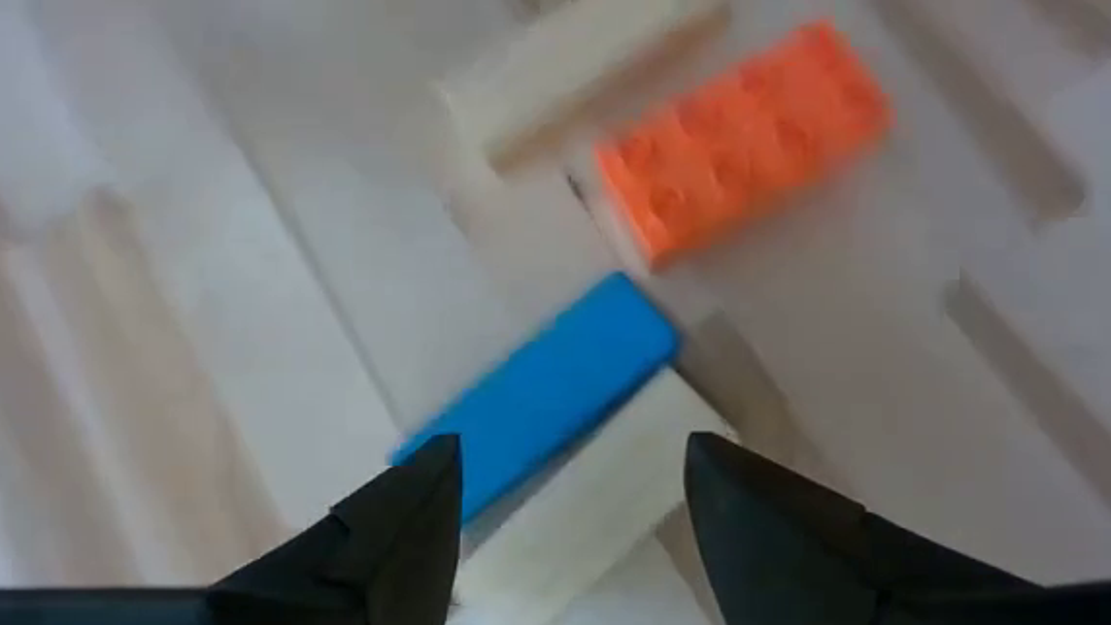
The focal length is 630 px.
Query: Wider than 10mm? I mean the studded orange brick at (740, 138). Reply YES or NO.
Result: YES
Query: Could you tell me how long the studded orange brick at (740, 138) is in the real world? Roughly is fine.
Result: 68mm
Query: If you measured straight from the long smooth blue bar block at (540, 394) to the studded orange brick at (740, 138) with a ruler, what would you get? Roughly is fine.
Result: 78mm
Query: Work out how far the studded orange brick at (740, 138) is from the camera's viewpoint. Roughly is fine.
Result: 149mm
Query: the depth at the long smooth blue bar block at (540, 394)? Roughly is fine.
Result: 156mm
